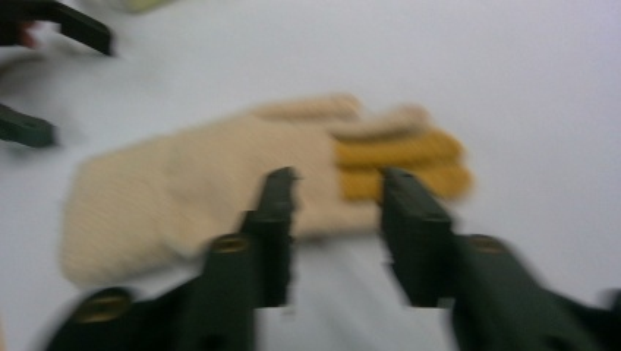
What distance separates the spot at (567,168) from the camera? Reply in plain English.
=> Depth: 16.3 cm.
quick check: the spot at (125,315) or the spot at (49,280) closer to cam? Reply in plain English.
=> Should be the spot at (125,315).
Compute the depth of the spot at (119,266) in camera coordinates. Reply in plain English.
=> I'd say 15.1 cm.
How distant is the spot at (119,266) from the spot at (567,168)? Reply in plain English.
=> 22.9 cm or so.
How do the spot at (375,114) and the spot at (229,170) compare, which is closer to the camera? Reply in plain English.
=> Pretty sure it's the spot at (229,170).
What's the distance to the spot at (372,272) from the camera position? Reply in plain English.
=> It's about 14.5 cm away.
